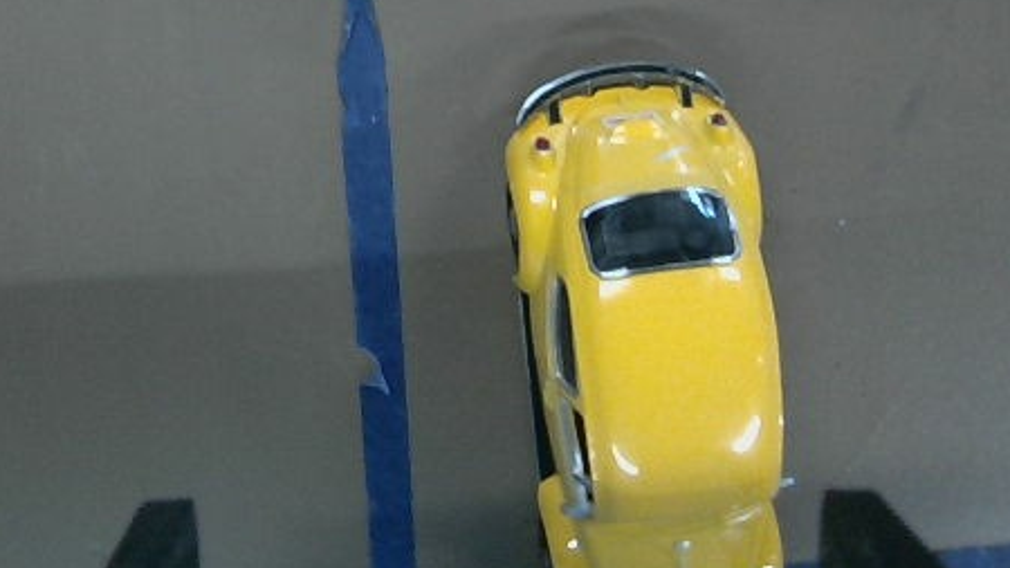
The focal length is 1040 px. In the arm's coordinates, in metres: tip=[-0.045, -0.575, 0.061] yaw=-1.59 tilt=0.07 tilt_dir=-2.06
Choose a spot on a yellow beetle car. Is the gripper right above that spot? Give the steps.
Yellow beetle car: pixel (636, 214)
Going straight down, the gripper lands at: (460, 370)
Error right in the image: about 0.029 m
Error up in the image: about 0.041 m
Image right, in the arm's axes = (cos(yaw), sin(yaw)) = (cos(-1.59), sin(-1.59)) = (-0.019, -1.000)
Image up, in the arm's axes = (-sin(yaw), cos(yaw)) = (1.000, -0.019)
Move = error right * image right + error up * image up = 0.029 * (-0.019, -1.000) + 0.041 * (1.000, -0.019) = (0.040, -0.030) m
Goal = tip + move = (-0.045, -0.575) + (0.040, -0.030) = (-0.005, -0.605) m
Distance to move = sqrt(0.040^2 + (-0.030)^2) = 0.050 m
Lined up (within 0.02 m)? 0.050 >= 0.02, so no
